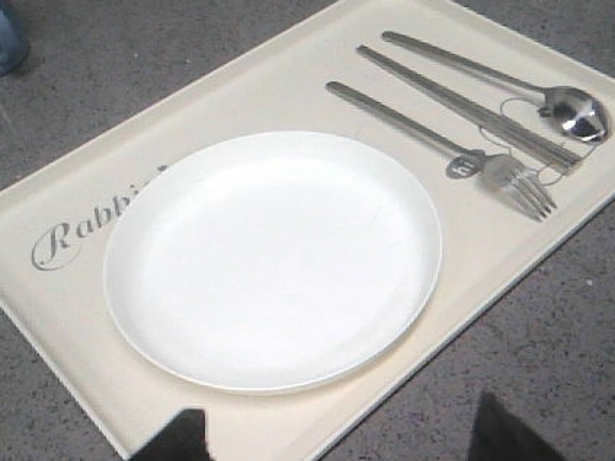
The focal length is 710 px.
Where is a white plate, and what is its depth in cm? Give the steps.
Pixel: (275, 259)
Endpoints: (105, 262), (439, 262)
Apparent size = 439 - 105 = 334 px
True size ≈ 18.1 cm
Distance from the camera = focal length · true size / apparent size = 710 · 18.1 / 334 = 38.5 cm
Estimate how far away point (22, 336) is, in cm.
38.6
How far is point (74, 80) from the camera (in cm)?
52.6
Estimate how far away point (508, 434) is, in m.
0.106
